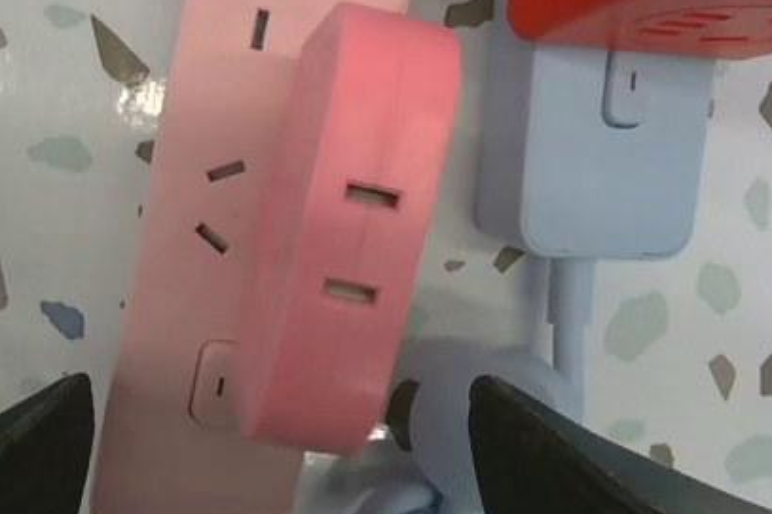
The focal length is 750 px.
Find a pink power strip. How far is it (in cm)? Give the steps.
Location: (353, 184)
Opposite edges: (291, 443), (394, 13)
Size in the image = √((394 − 291)² + (443 − 13)²) = 442 px
True size ≈ 5.9 cm
Distance from the camera = focal length × true size / size in the image = 750 × 5.9 / 442 = 10.0 cm
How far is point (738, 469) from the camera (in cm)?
21.5
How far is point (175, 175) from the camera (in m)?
0.15
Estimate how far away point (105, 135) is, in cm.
17.1
